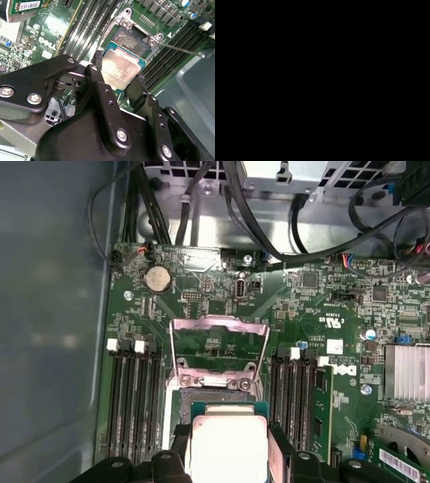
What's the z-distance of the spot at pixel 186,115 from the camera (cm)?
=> 16.4 centimeters, roughly.
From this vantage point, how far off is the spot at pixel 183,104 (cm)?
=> I'd say 17.7 centimeters.
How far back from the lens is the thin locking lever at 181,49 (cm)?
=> About 14.2 centimeters from the camera.
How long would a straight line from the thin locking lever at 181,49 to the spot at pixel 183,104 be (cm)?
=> Looks like 7.7 centimeters.
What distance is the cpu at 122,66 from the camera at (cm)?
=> Somewhere near 14.2 centimeters.
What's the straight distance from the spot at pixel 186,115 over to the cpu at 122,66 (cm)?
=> I get 10.3 centimeters.
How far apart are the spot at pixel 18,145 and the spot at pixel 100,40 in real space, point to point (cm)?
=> It comes to 15.6 centimeters.
